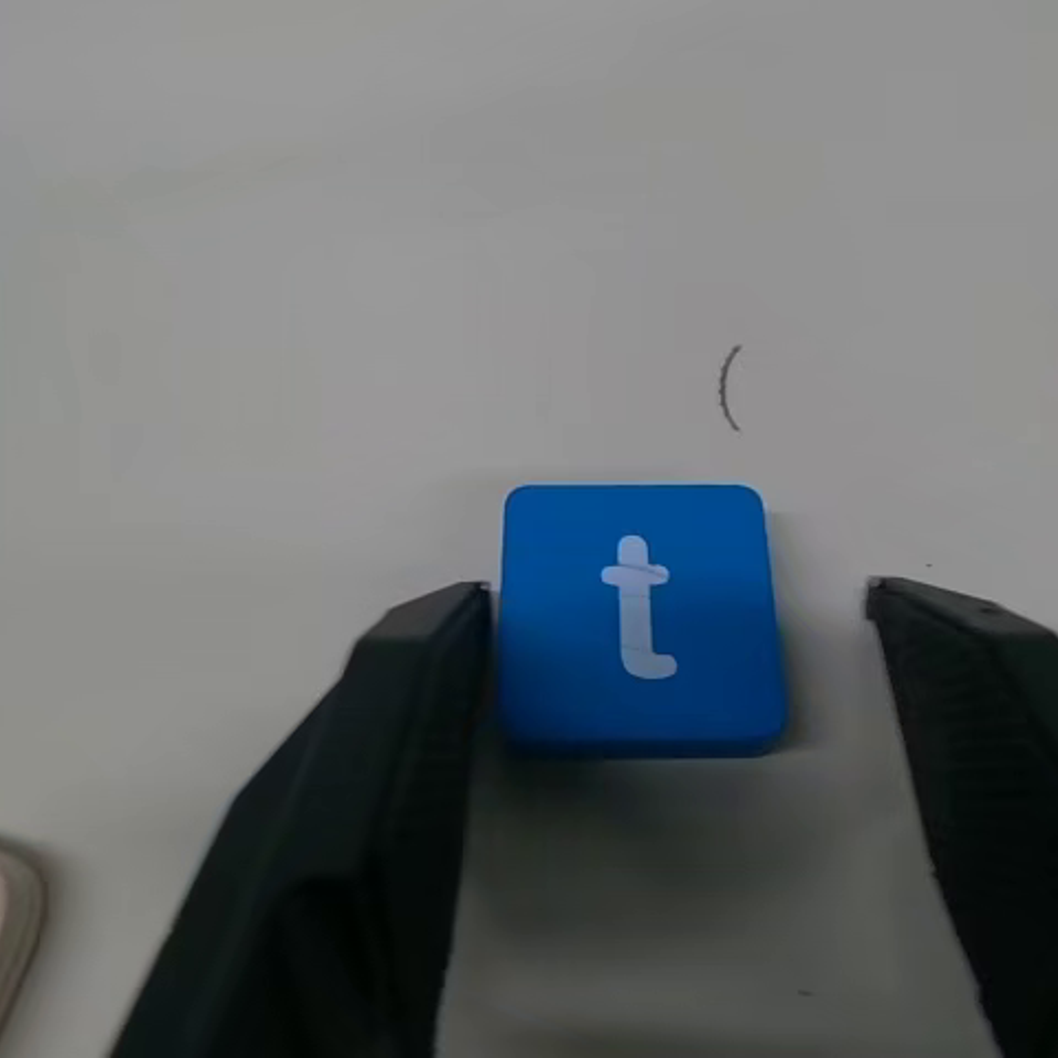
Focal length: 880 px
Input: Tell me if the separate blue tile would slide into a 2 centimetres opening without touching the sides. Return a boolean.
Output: false
